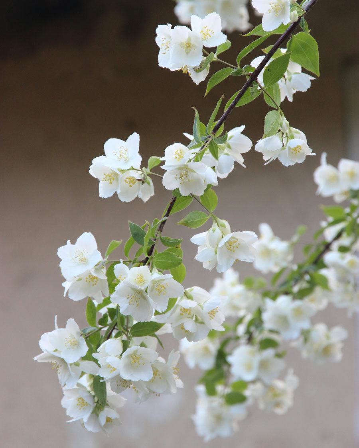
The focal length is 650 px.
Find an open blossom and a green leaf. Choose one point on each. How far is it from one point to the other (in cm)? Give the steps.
Open blossom: at (65, 342), depth ~ 40.7 cm
Green leaf: at (267, 33), depth ~ 39.9 cm
Difference in the image plane ~ 22.8 cm
Depth difference = 40.7 - 39.9 = 0.8 cm
Distance = sqrt(difference in the image plane**2 + depth difference**2) = sqrt(22.8**2 + 0.8**2) = 22.8 cm
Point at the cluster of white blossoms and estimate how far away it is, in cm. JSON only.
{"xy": [189, 45], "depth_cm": 38.2}
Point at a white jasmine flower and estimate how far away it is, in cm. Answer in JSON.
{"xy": [88, 285], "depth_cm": 41.0}
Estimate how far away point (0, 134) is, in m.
0.532
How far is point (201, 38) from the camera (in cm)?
38.5
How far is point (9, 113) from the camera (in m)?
0.534
